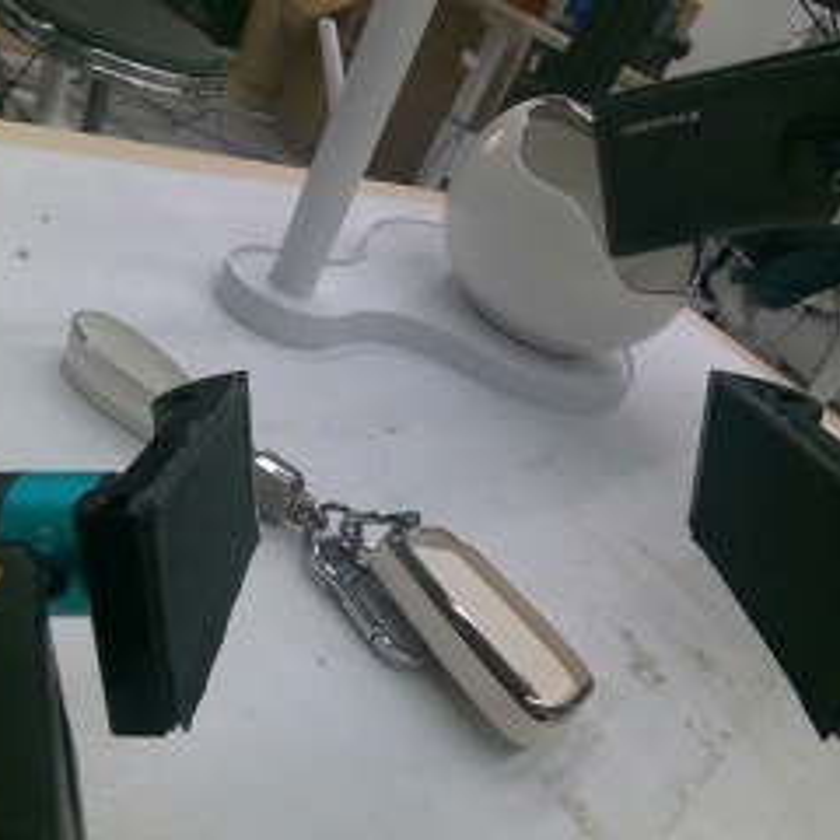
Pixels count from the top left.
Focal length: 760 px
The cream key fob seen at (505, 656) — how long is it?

About 6.5 centimeters

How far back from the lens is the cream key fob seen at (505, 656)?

About 19.4 centimeters

